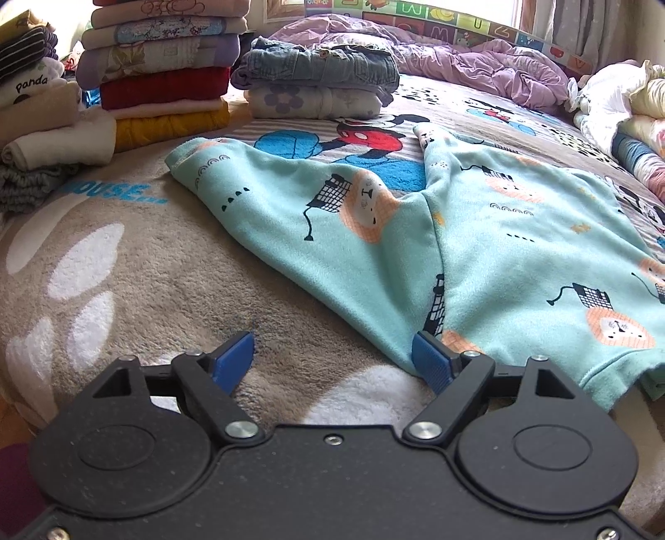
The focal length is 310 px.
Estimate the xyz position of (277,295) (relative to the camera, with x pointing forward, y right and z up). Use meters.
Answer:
(0.168, -0.031, -0.015)

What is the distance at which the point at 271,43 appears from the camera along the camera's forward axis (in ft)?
1.259

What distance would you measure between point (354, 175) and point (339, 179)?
0.013 meters

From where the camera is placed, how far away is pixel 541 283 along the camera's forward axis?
18.4 cm

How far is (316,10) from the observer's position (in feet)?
4.309

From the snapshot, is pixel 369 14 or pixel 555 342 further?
pixel 369 14

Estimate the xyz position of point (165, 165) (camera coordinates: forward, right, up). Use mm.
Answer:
(290, -184, 111)

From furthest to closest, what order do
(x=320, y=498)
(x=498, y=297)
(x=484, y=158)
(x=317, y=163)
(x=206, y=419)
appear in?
(x=484, y=158) → (x=317, y=163) → (x=498, y=297) → (x=206, y=419) → (x=320, y=498)

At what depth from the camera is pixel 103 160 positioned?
0.949 ft

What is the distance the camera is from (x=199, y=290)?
0.544ft

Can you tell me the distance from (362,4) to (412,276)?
71.55 inches

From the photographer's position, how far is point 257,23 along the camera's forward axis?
143.0cm

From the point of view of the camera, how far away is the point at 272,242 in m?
0.186

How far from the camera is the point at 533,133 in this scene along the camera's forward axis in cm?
59.0

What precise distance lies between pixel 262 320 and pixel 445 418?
11.2 cm

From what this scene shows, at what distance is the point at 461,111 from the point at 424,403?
704 mm

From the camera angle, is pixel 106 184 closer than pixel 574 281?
No

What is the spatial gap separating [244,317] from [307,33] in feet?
5.335

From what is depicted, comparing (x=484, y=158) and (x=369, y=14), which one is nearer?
(x=484, y=158)

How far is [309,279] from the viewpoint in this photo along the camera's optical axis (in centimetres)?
16.8

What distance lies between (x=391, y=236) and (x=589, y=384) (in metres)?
0.157

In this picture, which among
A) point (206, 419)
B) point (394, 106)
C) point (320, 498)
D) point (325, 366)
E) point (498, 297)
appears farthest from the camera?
point (394, 106)

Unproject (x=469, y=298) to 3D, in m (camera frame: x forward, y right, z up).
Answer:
(0.160, 0.074, -0.017)
